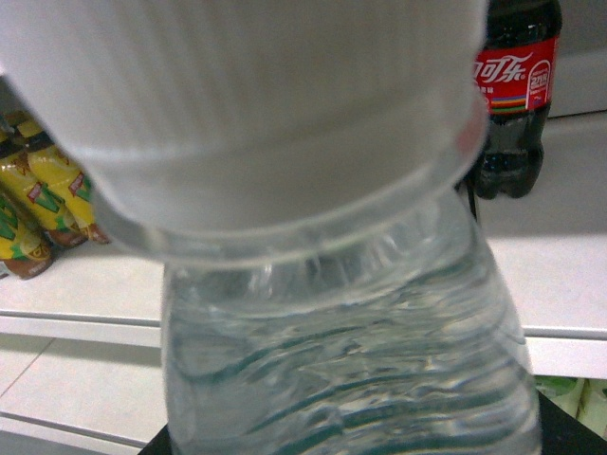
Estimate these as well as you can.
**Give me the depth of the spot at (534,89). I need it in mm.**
335

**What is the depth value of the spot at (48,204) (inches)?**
22.6

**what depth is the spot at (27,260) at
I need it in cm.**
57.9

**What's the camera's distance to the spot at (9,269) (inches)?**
22.9

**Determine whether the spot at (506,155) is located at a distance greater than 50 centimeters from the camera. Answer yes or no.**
no

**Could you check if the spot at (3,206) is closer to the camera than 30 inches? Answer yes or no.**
yes

